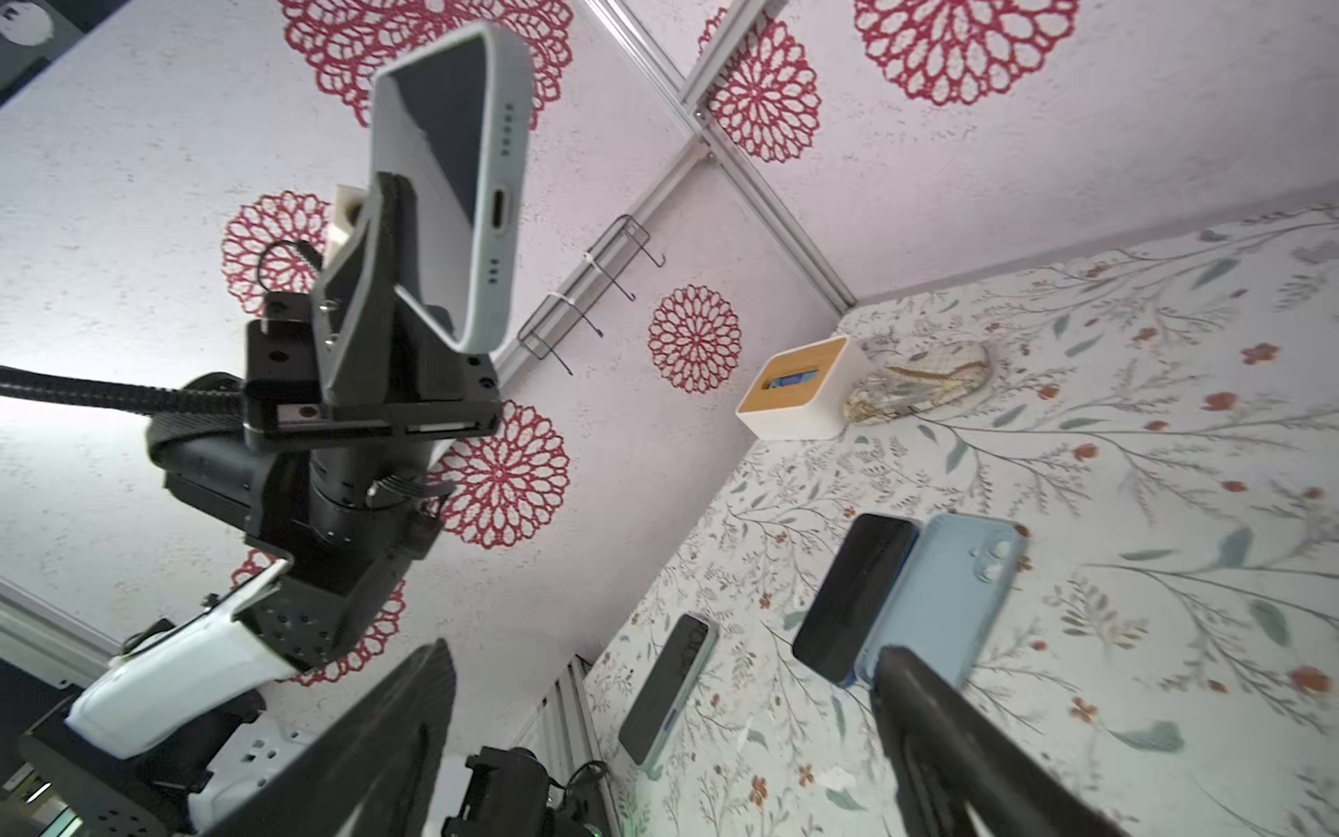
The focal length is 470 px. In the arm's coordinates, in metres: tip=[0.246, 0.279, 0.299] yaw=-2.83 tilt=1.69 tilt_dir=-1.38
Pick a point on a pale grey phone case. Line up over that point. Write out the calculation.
Pale grey phone case: pixel (501, 217)
Going straight down, the gripper lands: below the image
Error right in the image ≈ 0.033 m
Error up in the image ≈ 0.046 m
Image right, in the arm's axes = (cos(yaw), sin(yaw)) = (cos(-2.83), sin(-2.83)) = (-0.952, -0.307)
Image up, in the arm's axes = (-sin(yaw), cos(yaw)) = (0.307, -0.952)
Move = error right * image right + error up * image up = 0.033 * (-0.952, -0.307) + 0.046 * (0.307, -0.952) = (-0.017, -0.054) m
Goal = tip + move = (0.246, 0.279) + (-0.017, -0.054) = (0.229, 0.225) m
Length of the move = sqrt((-0.017)^2 + (-0.054)^2) = 0.057 m
Lined up to begin with (within 0.02 m)? 0.057 >= 0.02, so no
